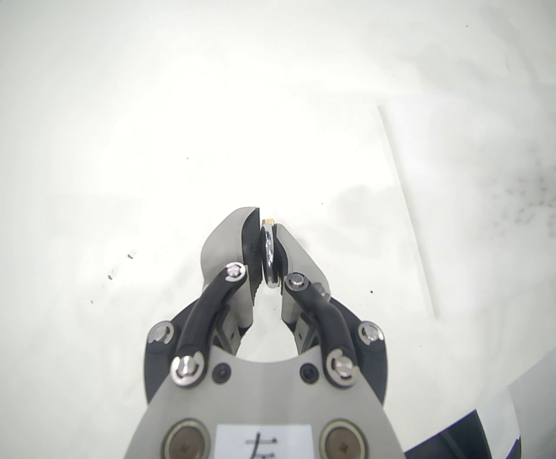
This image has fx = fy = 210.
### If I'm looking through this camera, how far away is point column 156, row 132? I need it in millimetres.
171 mm

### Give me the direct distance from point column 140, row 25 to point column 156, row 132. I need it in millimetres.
109 mm

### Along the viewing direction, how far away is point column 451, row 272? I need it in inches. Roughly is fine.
7 in

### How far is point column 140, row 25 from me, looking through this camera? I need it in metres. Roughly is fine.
0.17 m

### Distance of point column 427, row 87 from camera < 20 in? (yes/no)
yes

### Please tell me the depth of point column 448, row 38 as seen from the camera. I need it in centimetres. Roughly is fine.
19 cm

